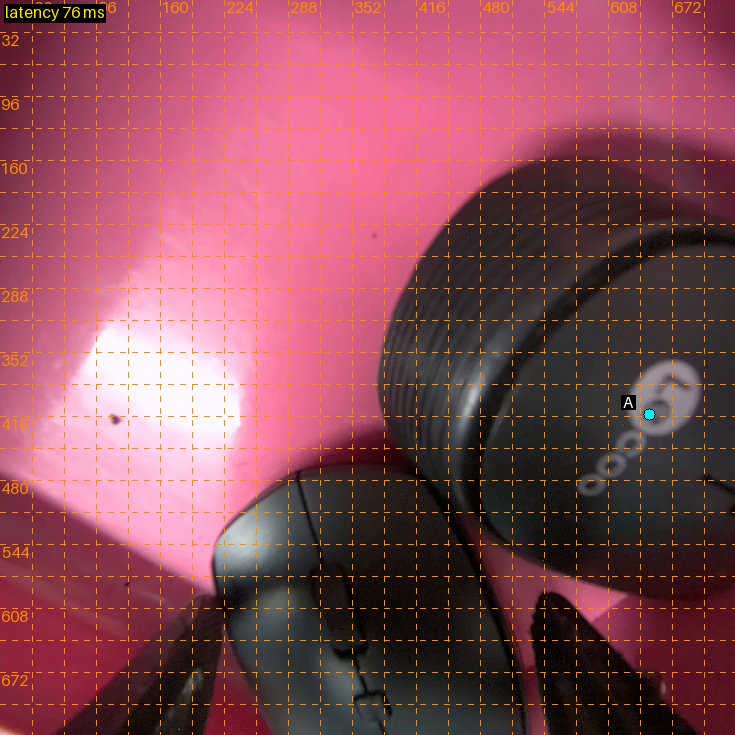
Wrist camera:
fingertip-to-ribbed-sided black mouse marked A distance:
7.0cm
